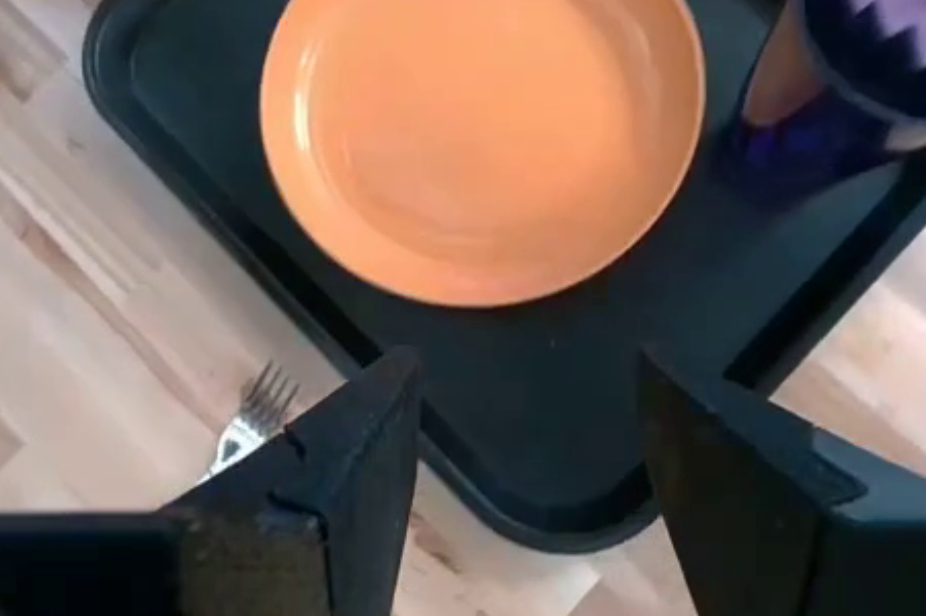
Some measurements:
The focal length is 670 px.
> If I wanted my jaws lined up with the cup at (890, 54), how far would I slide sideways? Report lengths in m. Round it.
Should be 0.17 metres right.
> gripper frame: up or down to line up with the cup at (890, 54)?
It's up in the gripper's frame.
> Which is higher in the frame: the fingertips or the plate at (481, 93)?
In the frame, the plate at (481, 93) appears higher than the fingertips.
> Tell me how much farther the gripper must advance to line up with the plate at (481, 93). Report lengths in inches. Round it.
Around 13 inches to go.
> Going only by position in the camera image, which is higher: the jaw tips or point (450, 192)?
In the camera image, point (450, 192) appears higher than the jaw tips.
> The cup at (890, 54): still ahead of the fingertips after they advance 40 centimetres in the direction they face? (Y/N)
N.
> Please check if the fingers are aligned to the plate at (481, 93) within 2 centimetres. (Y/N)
Y.
